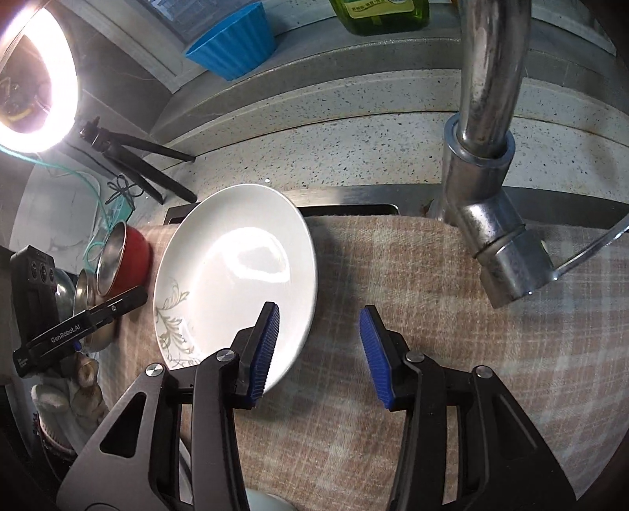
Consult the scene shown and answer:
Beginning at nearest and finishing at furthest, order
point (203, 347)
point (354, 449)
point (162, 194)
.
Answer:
point (354, 449), point (203, 347), point (162, 194)

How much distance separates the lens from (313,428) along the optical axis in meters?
0.139

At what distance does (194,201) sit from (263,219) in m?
0.196

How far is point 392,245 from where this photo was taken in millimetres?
156

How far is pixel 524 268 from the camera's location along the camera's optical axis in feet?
0.274

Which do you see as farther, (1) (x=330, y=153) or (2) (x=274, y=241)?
(1) (x=330, y=153)

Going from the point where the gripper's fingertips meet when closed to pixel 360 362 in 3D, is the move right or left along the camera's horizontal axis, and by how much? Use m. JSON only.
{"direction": "right", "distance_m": 0.028}

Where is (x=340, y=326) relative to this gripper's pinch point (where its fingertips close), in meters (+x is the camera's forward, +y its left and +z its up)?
(0.026, -0.015, -0.015)

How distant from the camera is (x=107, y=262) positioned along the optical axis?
0.876ft

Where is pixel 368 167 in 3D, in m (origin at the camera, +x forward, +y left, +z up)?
(0.220, -0.050, 0.078)

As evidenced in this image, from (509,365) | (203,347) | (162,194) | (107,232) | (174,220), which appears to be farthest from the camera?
(107,232)

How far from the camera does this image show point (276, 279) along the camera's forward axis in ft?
0.575

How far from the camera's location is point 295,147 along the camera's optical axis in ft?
0.876

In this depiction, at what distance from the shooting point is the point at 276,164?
0.889 feet

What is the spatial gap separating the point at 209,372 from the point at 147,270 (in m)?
0.275

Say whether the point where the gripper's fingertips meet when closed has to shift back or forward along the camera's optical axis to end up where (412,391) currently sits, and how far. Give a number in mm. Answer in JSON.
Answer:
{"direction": "back", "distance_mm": 65}

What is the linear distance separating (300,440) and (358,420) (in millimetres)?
50

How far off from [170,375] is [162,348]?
151 millimetres

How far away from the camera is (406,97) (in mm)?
199

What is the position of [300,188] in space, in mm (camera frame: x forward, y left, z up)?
(245, 16, 63)

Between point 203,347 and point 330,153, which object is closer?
point 203,347

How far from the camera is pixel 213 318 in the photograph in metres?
0.200

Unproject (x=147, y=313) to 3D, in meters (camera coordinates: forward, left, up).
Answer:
(0.252, 0.221, -0.085)

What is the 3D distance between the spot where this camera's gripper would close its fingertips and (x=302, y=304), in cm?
1.8

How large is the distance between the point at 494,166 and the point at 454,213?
0.156ft

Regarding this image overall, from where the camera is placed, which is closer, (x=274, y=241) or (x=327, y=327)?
(x=327, y=327)

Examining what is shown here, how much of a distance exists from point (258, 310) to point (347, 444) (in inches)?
4.86
